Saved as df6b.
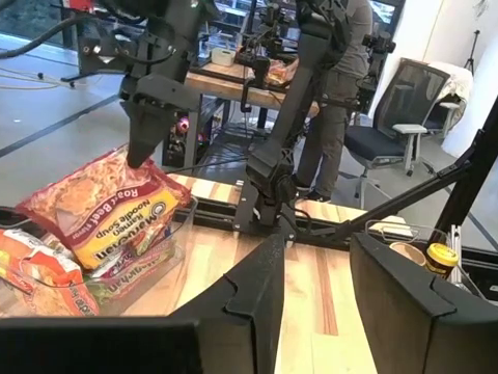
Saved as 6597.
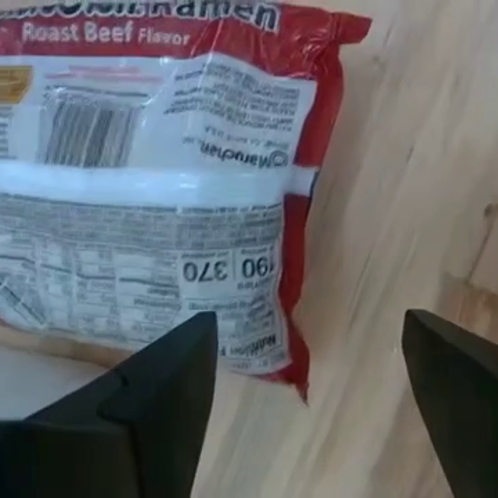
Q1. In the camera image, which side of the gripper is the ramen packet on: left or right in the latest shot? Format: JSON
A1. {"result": "left"}

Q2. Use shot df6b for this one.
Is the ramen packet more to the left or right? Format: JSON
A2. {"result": "left"}

